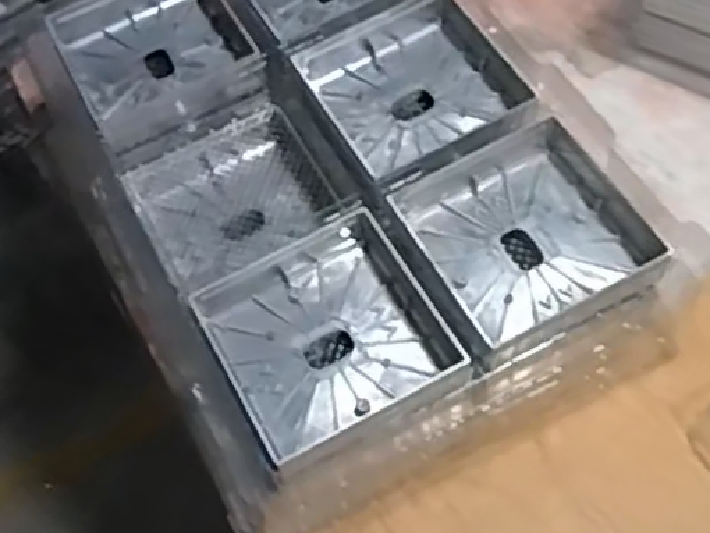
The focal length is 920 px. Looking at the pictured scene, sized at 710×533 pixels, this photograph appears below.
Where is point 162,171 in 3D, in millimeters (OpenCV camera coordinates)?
(-151, -73, 718)

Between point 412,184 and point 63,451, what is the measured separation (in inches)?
40.49

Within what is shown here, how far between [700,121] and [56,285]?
95.5cm

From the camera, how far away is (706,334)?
66.7cm

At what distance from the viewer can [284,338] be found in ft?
2.01

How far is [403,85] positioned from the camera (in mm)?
719

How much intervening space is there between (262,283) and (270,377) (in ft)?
0.22

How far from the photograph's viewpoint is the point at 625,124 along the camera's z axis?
78.3 centimetres

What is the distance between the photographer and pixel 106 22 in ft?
2.58

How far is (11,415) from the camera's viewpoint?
145.2cm

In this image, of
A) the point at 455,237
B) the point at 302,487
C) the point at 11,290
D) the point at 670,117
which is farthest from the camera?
the point at 11,290

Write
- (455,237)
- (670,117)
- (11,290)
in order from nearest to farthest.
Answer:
(455,237) → (670,117) → (11,290)

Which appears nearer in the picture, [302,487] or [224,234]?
[302,487]

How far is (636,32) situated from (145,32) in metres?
0.42

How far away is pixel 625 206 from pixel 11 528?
3.951ft

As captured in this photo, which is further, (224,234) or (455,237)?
(224,234)

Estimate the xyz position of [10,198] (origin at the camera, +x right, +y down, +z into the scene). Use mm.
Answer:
(-515, -101, 1362)

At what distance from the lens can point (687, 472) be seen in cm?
61.0

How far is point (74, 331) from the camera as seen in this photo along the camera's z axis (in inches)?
55.40

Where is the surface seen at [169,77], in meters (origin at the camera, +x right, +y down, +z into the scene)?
(-0.149, -0.151, 0.743)

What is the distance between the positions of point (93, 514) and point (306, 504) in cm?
98.6

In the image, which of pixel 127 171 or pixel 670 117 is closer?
pixel 127 171

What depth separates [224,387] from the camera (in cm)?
58.9
